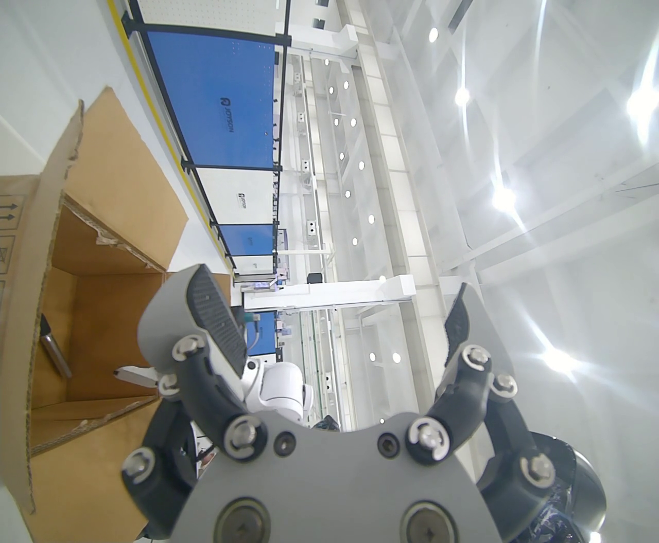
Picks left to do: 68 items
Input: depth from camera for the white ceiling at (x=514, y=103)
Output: Its depth is about 3.75 metres.
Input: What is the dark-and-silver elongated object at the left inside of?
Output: It is inside the open brown cardboard box.
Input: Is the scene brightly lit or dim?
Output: The scene is brightly lit, with several glaring overhead lights.
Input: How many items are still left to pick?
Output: 68 items
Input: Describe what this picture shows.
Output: A grey and black robot gripper is in the foreground of a large bright indoor hall, with an open cardboard box to the left and blue and white partition panels behind.
